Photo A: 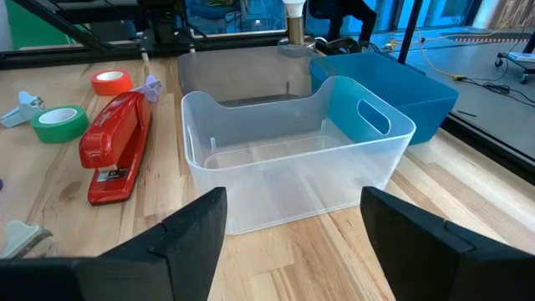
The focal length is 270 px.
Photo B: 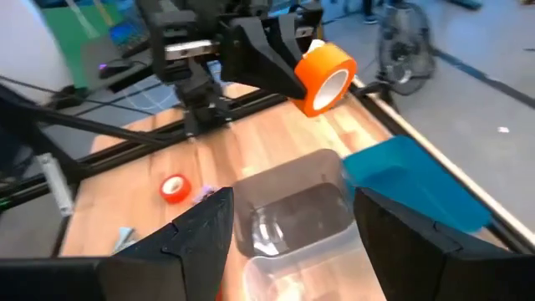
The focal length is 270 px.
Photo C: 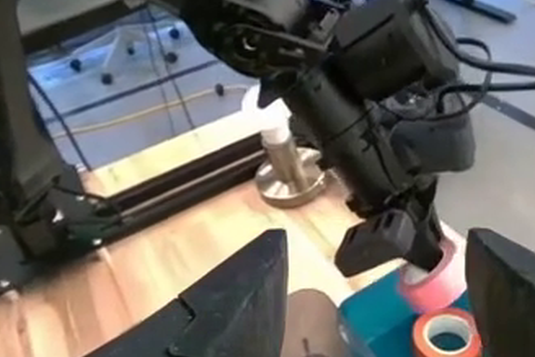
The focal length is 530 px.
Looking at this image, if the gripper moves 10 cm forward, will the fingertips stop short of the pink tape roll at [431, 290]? Yes.
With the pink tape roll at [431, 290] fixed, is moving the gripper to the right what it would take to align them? Yes.
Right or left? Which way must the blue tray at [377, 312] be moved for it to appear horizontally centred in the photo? Left.
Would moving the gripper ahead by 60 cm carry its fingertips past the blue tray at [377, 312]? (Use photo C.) Yes.
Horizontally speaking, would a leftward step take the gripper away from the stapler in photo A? No.
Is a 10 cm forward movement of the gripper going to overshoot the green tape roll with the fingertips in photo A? No.
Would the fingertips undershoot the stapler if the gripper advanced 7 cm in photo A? Yes.
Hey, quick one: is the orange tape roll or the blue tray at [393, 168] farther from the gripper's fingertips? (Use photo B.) The blue tray.
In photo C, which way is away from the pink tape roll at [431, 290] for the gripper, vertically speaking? Up.
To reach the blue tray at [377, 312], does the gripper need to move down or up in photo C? Down.
